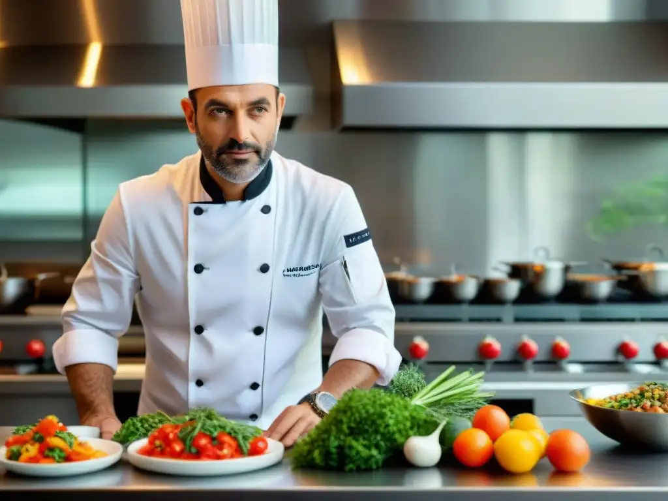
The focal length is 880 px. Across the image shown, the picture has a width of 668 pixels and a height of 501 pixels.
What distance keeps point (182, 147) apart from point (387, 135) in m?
0.92

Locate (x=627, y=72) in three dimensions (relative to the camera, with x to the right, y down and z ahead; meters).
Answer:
(1.11, -0.68, 3.34)

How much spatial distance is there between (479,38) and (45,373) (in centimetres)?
214

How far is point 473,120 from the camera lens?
3180mm

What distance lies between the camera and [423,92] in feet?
10.4

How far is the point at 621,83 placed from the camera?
126 inches

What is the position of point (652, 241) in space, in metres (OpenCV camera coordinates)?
(1.44, -0.04, 3.99)

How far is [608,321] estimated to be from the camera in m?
3.47

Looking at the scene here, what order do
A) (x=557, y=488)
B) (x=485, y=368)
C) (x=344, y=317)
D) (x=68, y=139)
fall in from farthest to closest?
(x=68, y=139)
(x=485, y=368)
(x=344, y=317)
(x=557, y=488)

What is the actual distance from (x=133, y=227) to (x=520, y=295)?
2025mm

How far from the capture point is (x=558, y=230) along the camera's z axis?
397cm

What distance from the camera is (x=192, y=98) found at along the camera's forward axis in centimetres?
207

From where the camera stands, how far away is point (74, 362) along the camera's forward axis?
6.88 feet

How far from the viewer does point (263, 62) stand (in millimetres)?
2076

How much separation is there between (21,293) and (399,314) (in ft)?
5.02

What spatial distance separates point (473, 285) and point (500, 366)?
385mm

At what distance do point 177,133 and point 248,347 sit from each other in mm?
1931

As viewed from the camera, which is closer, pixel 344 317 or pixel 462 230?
pixel 344 317

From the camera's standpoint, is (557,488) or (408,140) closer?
(557,488)

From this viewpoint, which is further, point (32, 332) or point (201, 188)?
point (32, 332)

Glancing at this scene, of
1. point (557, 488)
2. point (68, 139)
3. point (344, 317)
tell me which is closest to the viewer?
point (557, 488)

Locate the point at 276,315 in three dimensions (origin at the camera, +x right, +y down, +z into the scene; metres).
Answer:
(-0.15, 0.17, 2.25)

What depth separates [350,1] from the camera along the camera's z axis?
378 centimetres
